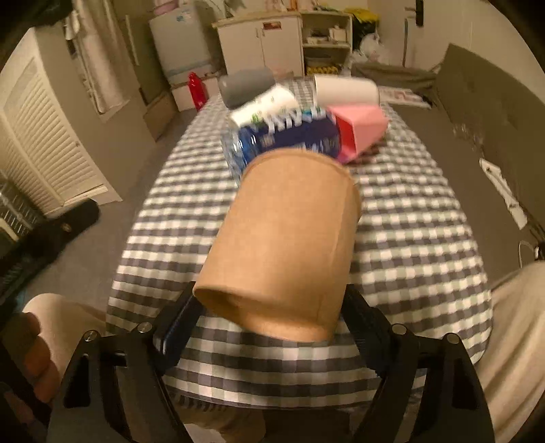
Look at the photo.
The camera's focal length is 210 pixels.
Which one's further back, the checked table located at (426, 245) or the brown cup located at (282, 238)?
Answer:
the checked table
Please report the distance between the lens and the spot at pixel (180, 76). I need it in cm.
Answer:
about 136.9 cm
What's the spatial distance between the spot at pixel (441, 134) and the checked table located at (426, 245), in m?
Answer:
about 0.806 m
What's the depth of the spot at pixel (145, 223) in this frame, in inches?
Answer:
about 8.3 in
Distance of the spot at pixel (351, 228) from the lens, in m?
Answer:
about 0.101 m
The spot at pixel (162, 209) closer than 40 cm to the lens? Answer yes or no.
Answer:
yes
